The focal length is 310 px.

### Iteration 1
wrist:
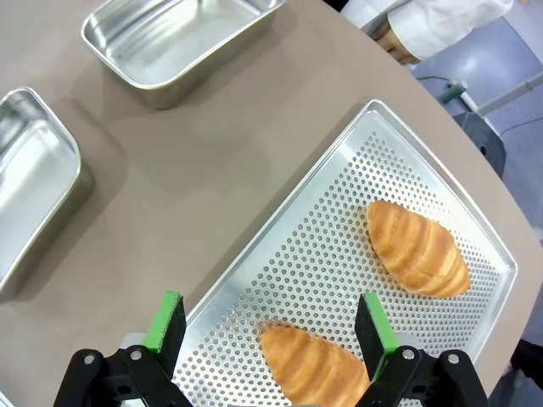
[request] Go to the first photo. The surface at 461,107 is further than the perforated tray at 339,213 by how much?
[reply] 122.9 centimetres
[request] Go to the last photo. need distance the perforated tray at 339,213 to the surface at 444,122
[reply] 19.5 centimetres

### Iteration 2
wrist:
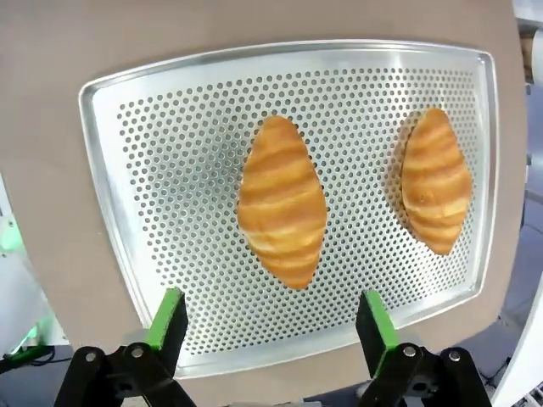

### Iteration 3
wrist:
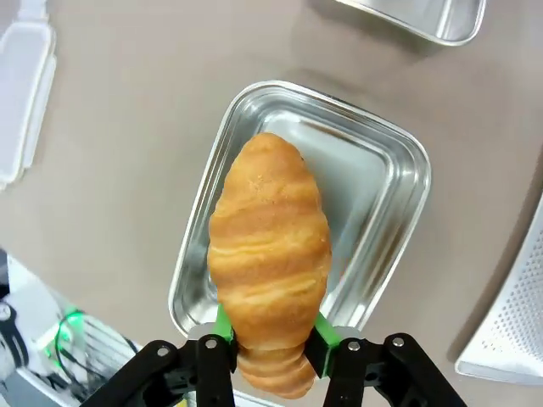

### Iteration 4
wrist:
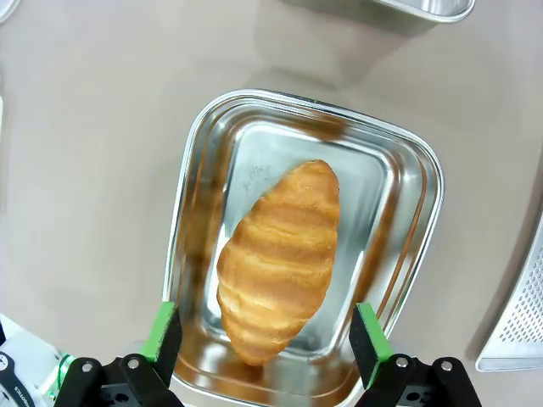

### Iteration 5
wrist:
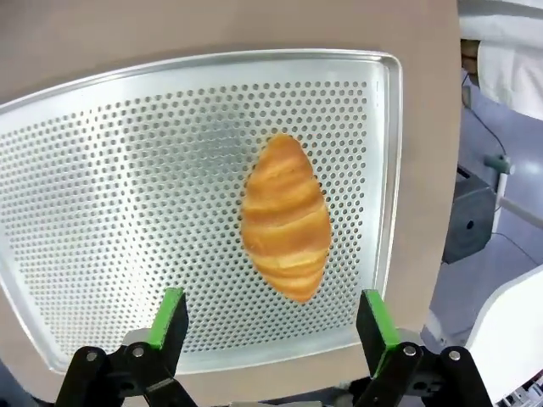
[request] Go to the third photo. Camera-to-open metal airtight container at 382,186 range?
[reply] 21.2 centimetres
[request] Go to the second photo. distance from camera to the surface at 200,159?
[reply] 24.6 centimetres
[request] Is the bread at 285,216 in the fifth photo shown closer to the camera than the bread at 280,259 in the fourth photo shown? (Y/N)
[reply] N
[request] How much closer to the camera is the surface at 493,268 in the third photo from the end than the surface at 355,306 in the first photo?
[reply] 6.0 centimetres
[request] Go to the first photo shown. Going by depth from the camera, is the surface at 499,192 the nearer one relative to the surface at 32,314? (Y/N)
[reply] N
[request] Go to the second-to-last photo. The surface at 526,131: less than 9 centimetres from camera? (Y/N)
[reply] N
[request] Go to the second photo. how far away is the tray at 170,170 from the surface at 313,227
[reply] 12.3 centimetres
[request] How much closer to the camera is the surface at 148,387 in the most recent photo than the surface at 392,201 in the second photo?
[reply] 21.1 centimetres
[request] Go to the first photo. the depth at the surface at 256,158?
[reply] 27.8 centimetres
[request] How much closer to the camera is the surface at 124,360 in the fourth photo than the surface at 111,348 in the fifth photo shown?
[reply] 19.4 centimetres
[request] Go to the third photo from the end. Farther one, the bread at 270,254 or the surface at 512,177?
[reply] the surface at 512,177
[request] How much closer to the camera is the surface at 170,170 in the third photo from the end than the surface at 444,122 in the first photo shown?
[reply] 9.1 centimetres
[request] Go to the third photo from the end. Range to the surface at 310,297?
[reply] 11.2 centimetres
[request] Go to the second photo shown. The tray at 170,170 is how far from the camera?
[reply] 24.1 centimetres
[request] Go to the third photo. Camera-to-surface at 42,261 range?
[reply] 29.7 centimetres
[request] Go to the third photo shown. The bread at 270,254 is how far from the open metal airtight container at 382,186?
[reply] 13.4 centimetres
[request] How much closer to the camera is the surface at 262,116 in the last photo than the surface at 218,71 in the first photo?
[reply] 5.5 centimetres
